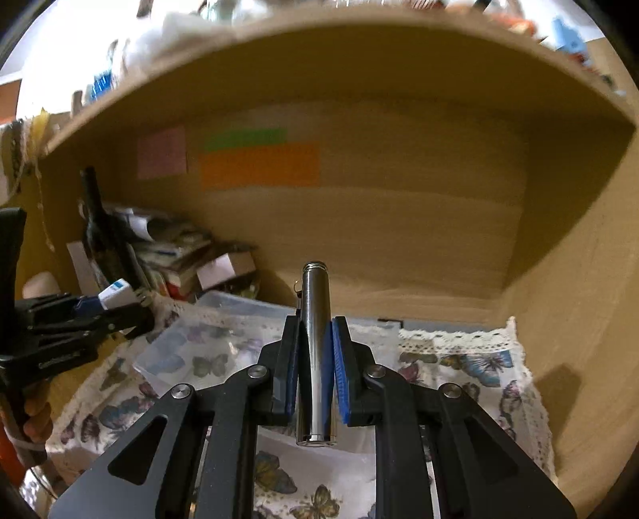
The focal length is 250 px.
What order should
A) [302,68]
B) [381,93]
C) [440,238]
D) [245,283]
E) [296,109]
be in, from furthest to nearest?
1. [245,283]
2. [440,238]
3. [296,109]
4. [381,93]
5. [302,68]

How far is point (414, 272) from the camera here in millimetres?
359

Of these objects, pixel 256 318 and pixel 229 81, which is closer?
pixel 229 81

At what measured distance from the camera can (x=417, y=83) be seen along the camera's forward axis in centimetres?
18.1

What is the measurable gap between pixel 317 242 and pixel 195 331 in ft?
0.782

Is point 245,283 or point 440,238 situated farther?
point 245,283

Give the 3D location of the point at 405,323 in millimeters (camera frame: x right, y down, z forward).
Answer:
(143, 91, 357)

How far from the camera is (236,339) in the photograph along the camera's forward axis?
0.342 metres

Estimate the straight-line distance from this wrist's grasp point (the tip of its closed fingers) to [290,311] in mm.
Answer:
173

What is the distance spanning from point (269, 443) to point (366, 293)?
0.271m

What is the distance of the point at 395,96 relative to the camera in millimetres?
252

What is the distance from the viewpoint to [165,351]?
0.240 m

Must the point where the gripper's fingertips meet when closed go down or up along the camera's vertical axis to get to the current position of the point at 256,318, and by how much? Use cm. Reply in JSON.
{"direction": "down", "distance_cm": 4.2}

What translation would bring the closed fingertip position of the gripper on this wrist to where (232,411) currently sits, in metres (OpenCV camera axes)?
(-0.024, 0.005, -0.070)

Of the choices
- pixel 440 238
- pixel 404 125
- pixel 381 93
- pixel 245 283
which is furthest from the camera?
pixel 245 283

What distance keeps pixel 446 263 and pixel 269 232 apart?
0.924 feet

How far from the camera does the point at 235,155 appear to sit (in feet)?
1.125

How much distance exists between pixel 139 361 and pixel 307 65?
0.325 m

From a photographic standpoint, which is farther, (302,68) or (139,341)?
(139,341)

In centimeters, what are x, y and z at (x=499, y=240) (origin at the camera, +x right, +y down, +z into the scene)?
(28.2, -3.7, 29.7)

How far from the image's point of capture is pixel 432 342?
311 mm

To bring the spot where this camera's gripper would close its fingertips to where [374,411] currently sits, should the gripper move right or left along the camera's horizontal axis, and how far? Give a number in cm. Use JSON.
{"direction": "right", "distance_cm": 1.8}

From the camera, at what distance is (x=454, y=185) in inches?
11.28

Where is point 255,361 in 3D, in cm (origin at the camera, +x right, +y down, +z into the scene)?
(-7.8, 12.9, 30.5)

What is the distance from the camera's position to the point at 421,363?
28.7cm

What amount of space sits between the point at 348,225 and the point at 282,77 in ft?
0.737

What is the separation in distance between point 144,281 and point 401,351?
0.411 metres
